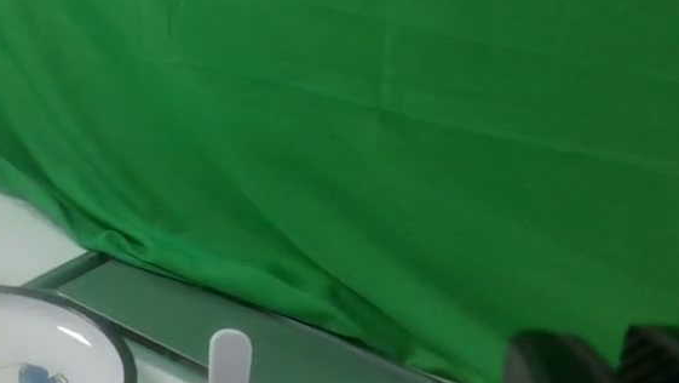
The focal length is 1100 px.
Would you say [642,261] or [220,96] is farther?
[220,96]

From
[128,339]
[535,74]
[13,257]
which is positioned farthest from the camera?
[13,257]

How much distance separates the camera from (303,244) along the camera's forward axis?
77.2cm

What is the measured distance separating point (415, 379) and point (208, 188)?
200 mm

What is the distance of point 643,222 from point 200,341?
11.29 inches

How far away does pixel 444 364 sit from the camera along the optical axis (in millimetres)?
744

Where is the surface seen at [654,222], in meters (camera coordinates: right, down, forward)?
(0.179, 0.017, 0.663)

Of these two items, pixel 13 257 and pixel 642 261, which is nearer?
pixel 642 261

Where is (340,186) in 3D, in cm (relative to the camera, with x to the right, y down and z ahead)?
(0.1, -0.4, 75.2)

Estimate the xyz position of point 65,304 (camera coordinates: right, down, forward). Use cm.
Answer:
(-17.7, 7.4, 70.2)

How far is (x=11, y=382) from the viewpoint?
2.115ft

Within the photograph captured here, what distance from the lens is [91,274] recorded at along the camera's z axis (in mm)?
786

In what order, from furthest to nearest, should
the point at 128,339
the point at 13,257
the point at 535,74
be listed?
1. the point at 13,257
2. the point at 128,339
3. the point at 535,74

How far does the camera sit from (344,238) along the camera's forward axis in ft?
2.49

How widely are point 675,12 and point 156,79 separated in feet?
1.18

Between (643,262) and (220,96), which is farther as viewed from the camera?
(220,96)

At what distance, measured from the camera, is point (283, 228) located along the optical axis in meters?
0.78

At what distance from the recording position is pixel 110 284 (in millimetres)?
779

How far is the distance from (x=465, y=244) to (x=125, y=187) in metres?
0.27

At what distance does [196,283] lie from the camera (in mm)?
792

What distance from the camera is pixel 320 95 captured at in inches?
29.14

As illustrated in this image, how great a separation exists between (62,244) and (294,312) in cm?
19.5

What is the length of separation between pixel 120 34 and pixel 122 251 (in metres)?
0.16
